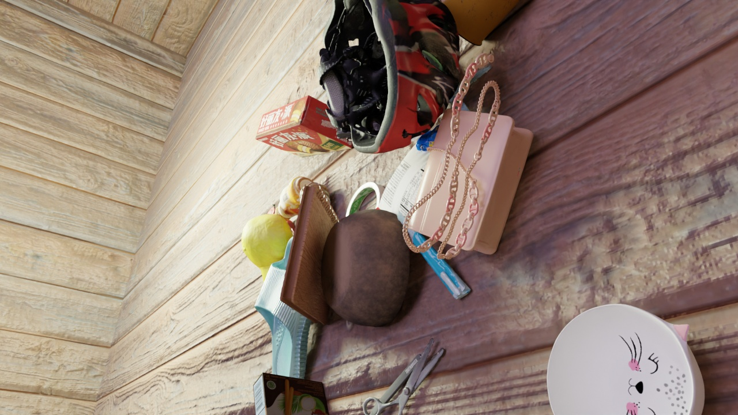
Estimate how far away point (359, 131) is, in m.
0.878
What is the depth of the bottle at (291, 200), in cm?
104.2
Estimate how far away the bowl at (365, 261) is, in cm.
72.3
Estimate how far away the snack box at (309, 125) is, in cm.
104.5
